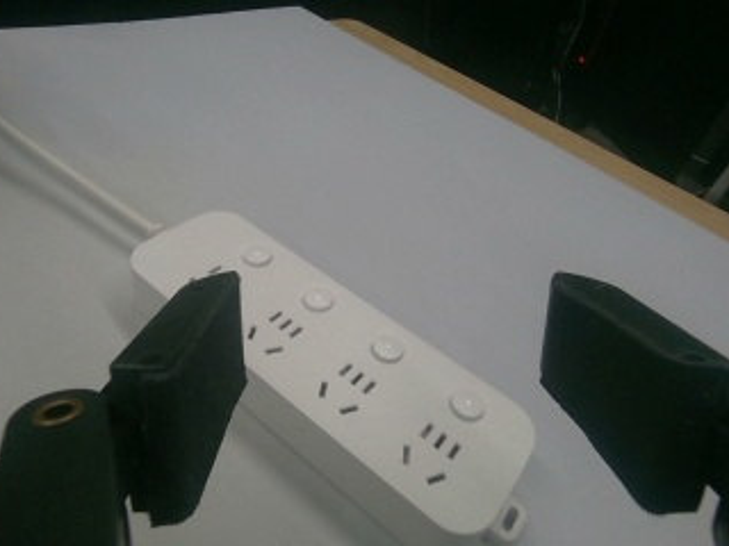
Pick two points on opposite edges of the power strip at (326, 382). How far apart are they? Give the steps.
Physical size ≈ 21.2 cm
Endpoints: (136, 253), (526, 518)
Size in the image = √((526 − 136)² + (518 − 253)²) = 472 px
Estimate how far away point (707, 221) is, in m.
0.437
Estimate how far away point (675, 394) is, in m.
0.068
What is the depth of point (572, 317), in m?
0.089
